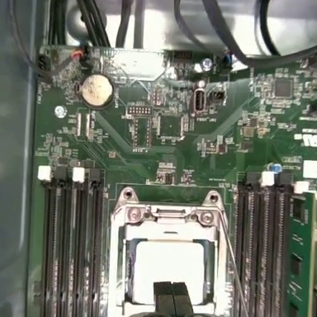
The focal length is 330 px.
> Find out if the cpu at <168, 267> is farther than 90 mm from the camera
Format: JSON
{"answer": true}
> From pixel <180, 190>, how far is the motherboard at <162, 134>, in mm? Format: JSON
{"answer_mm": 39}
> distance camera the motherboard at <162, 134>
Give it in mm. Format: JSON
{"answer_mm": 215}
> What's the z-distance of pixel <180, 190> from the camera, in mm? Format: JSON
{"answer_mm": 214}
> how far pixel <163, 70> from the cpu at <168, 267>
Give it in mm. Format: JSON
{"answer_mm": 127}
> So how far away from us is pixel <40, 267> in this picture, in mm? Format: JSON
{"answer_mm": 209}
